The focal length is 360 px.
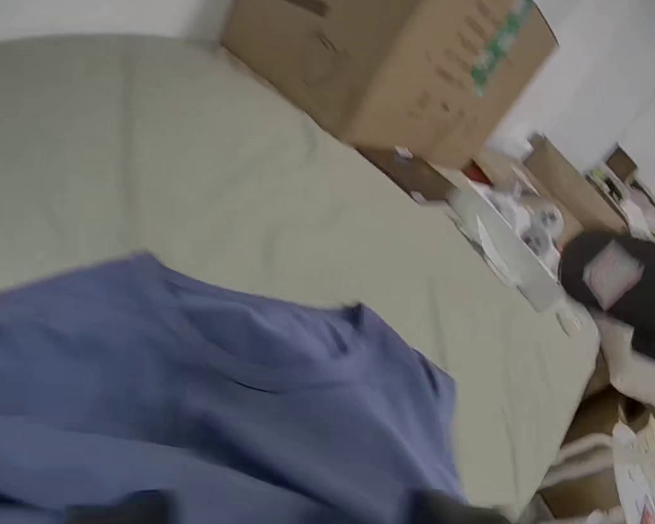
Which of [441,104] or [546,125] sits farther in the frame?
[546,125]

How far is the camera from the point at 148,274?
0.822ft

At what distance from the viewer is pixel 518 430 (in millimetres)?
346

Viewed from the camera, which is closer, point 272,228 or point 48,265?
point 48,265

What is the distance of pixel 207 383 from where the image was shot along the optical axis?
214 millimetres

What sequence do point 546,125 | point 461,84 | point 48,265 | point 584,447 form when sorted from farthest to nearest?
point 546,125, point 461,84, point 584,447, point 48,265

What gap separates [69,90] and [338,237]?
0.452m

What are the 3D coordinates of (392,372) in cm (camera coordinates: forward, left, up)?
(29.2, -5.6, -9.1)

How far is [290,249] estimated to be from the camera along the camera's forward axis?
0.362 m

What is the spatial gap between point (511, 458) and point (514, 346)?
18.5cm

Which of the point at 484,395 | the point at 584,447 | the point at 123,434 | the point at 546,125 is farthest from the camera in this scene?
the point at 546,125

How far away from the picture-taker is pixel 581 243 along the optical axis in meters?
0.133

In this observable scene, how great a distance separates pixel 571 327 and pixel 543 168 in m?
0.983

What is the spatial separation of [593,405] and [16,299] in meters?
1.293

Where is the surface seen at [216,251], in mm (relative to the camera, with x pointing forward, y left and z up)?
(312, 97, 11)

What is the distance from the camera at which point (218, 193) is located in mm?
374

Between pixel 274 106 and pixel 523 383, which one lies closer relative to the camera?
pixel 523 383

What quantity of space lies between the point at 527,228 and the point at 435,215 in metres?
0.196

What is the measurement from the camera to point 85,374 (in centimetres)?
17.7

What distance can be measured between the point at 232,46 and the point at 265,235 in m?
0.806

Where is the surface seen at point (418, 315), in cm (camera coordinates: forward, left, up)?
(39.2, -10.1, -5.6)

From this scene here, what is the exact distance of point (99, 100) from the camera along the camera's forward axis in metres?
0.421

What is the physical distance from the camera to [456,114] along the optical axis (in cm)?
79.4
